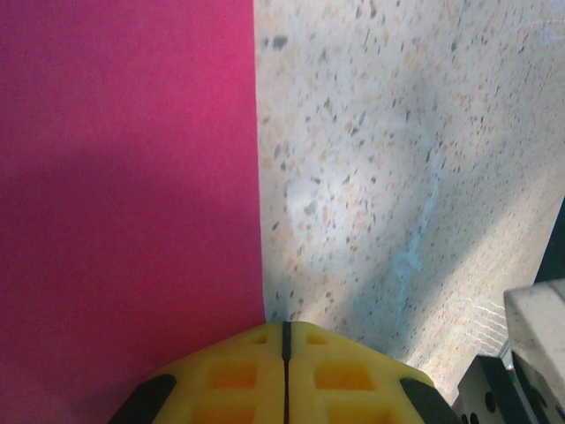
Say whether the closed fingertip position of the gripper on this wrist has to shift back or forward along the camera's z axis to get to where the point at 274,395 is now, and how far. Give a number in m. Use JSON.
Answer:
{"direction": "back", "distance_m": 0.036}

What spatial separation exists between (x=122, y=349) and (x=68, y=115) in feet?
0.134

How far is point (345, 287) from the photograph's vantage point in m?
0.112

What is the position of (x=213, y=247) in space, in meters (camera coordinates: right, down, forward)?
(-0.014, 0.007, 0.069)

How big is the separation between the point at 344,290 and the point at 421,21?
0.083 meters

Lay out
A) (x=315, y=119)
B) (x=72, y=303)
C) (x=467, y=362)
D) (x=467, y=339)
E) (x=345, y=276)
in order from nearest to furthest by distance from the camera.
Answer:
(x=72, y=303) → (x=315, y=119) → (x=345, y=276) → (x=467, y=339) → (x=467, y=362)

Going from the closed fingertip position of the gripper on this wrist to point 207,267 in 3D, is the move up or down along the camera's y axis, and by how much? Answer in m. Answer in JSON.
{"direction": "up", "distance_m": 0.023}

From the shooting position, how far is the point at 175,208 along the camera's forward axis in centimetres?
6.0

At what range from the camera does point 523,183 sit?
24.5 cm

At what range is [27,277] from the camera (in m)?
0.048

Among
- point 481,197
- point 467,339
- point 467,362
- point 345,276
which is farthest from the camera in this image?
point 467,362

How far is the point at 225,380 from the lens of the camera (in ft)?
0.224

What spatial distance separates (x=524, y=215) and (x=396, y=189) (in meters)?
0.236

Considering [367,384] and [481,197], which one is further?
[481,197]

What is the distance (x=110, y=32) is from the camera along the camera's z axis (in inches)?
1.81

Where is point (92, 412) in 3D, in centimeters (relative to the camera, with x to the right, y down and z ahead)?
(-3.4, 3.6, 6.1)

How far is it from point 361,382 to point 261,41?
0.220 feet

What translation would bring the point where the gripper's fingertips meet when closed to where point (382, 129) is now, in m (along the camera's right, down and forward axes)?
(0.028, -0.058, 0.006)

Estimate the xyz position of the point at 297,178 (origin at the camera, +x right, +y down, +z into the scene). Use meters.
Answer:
(0.004, -0.008, 0.081)

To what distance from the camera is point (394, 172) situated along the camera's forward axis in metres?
0.111

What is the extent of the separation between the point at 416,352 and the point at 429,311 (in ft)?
0.086

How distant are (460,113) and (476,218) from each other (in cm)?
8.2

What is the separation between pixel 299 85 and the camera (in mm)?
72

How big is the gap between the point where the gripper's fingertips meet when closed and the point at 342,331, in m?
0.034

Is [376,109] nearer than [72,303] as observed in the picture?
No

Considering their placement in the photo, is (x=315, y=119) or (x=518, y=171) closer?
(x=315, y=119)

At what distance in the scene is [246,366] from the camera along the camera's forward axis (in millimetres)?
69
